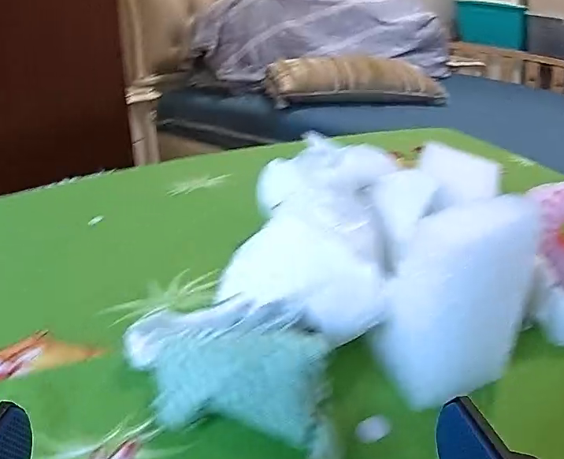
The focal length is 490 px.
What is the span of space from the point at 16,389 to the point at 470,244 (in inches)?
8.67

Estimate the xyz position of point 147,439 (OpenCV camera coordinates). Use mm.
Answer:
(-56, 88, 186)

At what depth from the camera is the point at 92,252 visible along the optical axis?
1.124 feet

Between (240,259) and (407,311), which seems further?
(240,259)

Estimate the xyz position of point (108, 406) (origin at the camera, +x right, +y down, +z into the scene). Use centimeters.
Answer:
(-7.9, 8.1, 20.2)

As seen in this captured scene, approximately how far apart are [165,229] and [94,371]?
0.166 meters

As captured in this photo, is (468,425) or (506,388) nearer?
(468,425)

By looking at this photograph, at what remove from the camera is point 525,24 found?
116.32 inches

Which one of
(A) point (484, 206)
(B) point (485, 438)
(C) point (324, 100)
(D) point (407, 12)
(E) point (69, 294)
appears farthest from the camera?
(D) point (407, 12)

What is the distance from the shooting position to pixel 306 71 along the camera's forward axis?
1466 millimetres

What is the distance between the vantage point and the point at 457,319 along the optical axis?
17.8 centimetres

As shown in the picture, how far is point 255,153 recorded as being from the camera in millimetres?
545

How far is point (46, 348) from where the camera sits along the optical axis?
239 mm

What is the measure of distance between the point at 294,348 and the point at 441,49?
2440 millimetres

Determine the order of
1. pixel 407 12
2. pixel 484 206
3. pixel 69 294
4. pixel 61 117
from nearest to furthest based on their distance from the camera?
pixel 484 206, pixel 69 294, pixel 61 117, pixel 407 12

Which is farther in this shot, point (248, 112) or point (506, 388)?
point (248, 112)

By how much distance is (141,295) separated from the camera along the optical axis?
28.9cm

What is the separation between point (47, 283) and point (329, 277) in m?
0.202

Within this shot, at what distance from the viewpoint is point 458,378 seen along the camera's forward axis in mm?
194

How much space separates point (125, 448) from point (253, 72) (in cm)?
165.4

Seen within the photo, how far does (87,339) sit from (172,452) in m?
0.097

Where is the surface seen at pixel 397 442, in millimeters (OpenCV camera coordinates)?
(49, 87, 184)

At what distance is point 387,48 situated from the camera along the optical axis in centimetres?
198.5
